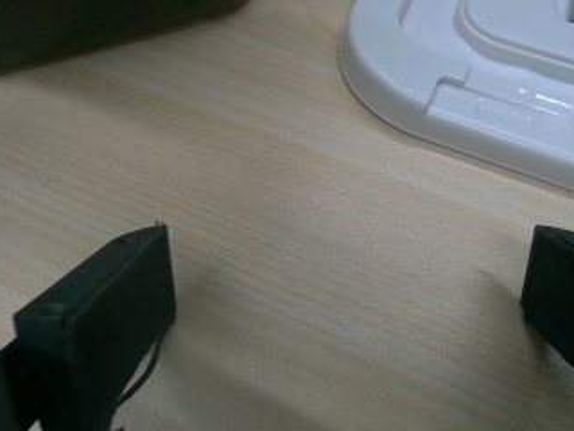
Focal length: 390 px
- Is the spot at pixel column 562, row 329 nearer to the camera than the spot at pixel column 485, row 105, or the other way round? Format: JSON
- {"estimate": "spot at pixel column 562, row 329"}
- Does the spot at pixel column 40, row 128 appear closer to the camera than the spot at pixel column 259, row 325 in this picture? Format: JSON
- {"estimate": false}
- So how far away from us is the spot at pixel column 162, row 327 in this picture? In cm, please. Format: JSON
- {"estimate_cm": 8}
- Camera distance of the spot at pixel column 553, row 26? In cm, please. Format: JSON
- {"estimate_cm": 13}
